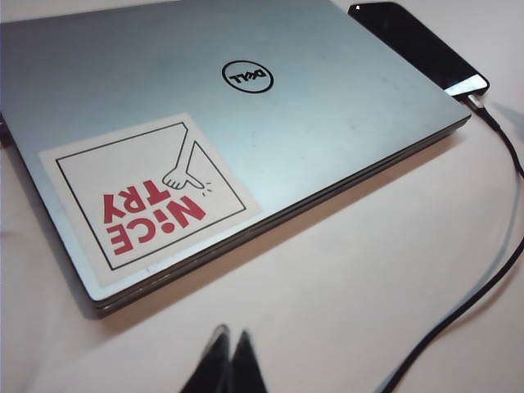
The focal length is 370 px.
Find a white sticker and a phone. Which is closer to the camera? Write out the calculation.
White sticker: at (146, 190), depth: about 20.5 cm
Phone: at (386, 20), depth: about 42.1 cm
Comparison: 20.5 < 42.1
Closer: white sticker
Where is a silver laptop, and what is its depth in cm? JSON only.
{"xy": [177, 127], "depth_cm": 24.0}
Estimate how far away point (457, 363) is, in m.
0.201
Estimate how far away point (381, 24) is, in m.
0.412
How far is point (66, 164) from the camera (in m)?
0.205
